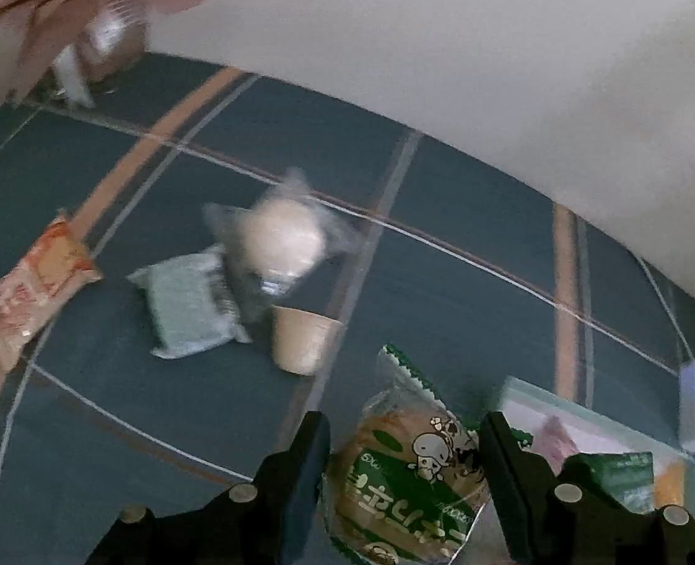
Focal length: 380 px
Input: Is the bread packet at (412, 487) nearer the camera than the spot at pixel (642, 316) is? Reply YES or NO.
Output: YES
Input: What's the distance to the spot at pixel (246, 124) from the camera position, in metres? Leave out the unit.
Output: 0.343
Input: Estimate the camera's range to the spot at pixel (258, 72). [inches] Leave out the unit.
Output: 15.4
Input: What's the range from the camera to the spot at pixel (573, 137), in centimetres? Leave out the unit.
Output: 34.6
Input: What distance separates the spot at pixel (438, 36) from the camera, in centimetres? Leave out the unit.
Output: 31.3
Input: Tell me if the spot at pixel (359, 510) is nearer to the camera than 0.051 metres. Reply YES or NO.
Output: NO
